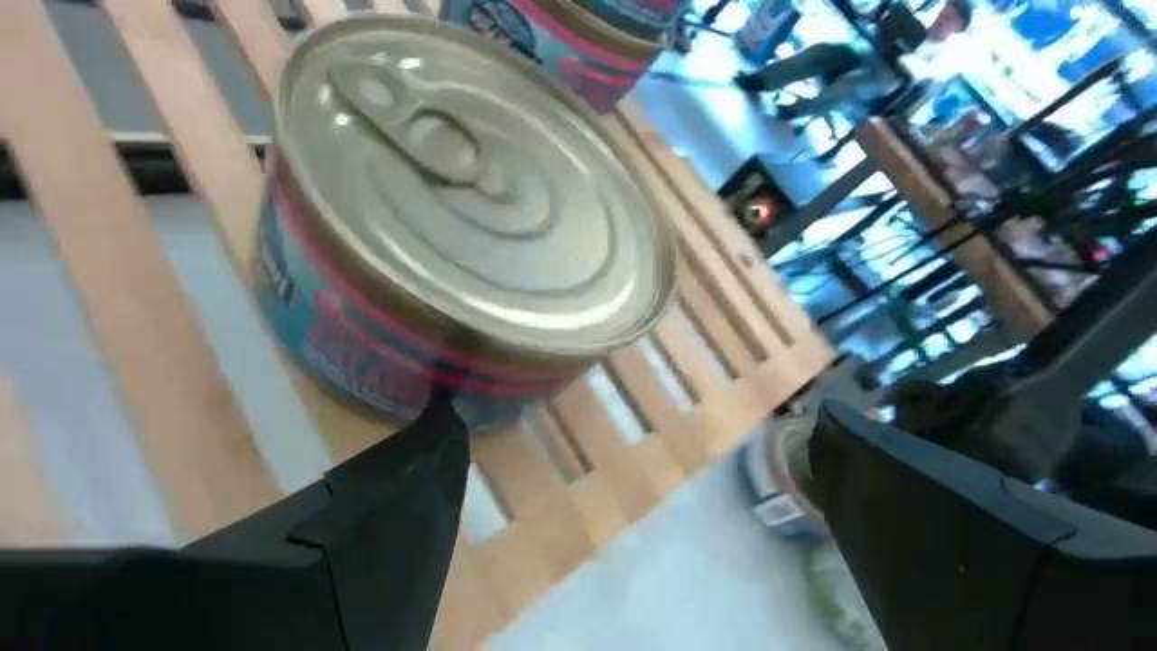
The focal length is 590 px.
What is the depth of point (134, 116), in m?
0.312
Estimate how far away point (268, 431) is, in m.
0.265
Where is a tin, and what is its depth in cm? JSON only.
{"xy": [467, 245], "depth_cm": 10.6}
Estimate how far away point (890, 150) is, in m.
1.552
